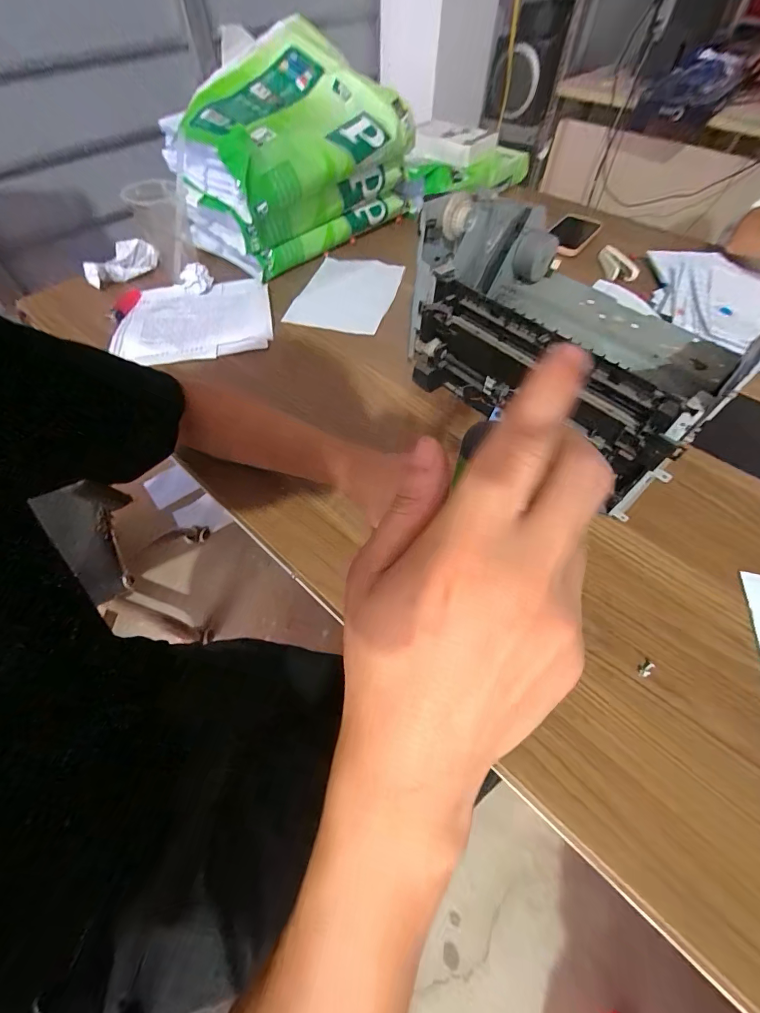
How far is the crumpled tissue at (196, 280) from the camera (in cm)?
61.1
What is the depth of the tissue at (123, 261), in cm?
63.4
